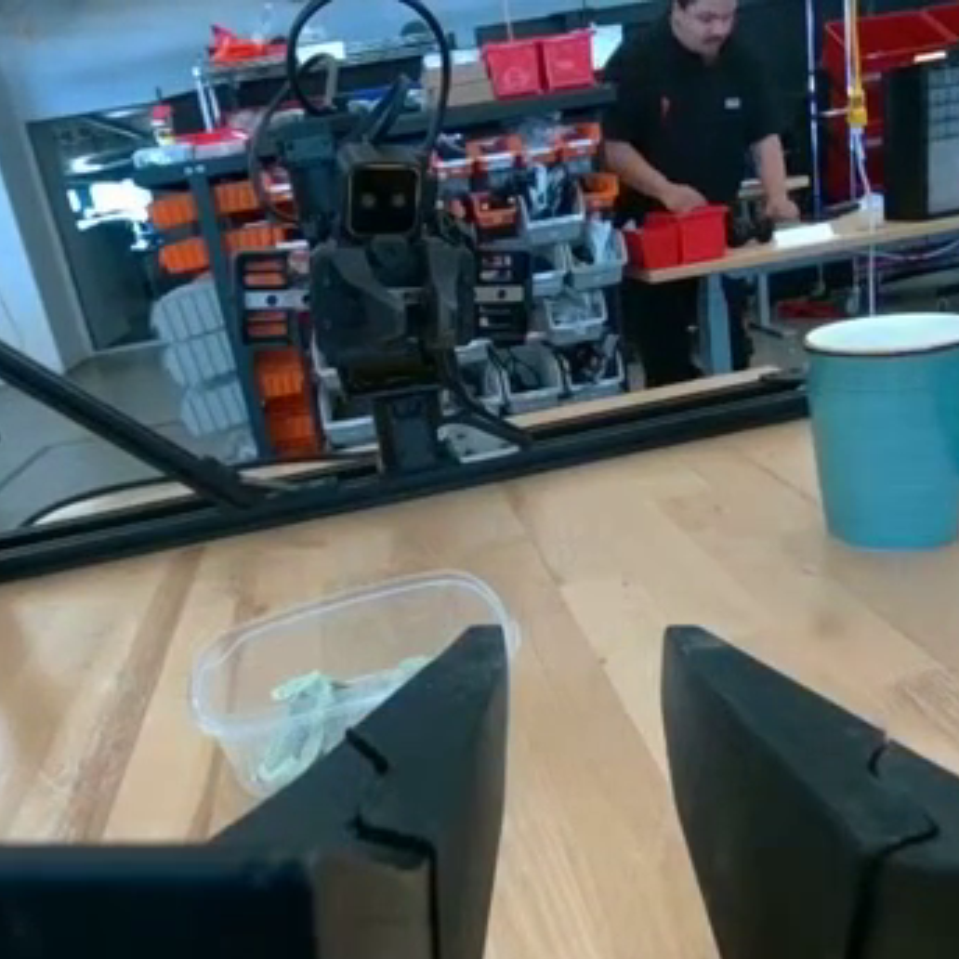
how far do I still have to push forward to be even with the cup
No need to be exact. Tell me briefly. 366mm along the approach axis.
Is the cup left or right of the gripper, and by how much? No need to be exact. Tell me briefly. Best guess: 204mm right.
